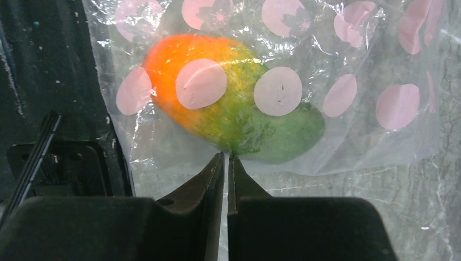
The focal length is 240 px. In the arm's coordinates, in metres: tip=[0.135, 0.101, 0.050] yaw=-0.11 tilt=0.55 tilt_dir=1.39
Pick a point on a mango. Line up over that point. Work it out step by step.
Mango: at (256, 135)
Where the gripper would land: (225, 134)
Offset right in the picture ≈ 0.018 m
Offset up in the picture ≈ 0.018 m
Picture right, in the arm's axes = (cos(yaw), sin(yaw)) = (cos(-0.11), sin(-0.11)) = (0.994, -0.110)
Picture up, in the arm's axes = (-sin(yaw), cos(yaw)) = (0.110, 0.994)
Move = offset right · picture right + offset up · picture up = 0.018 · (0.994, -0.110) + 0.018 · (0.110, 0.994) = (0.020, 0.016) m
Goal = tip + move = (0.135, 0.101) + (0.020, 0.016) = (0.155, 0.117) m
Length of the move = √(0.020² + 0.016²) = 0.026 m
Lined up already (within 0.02 m)? 0.026 ≥ 0.02, so no
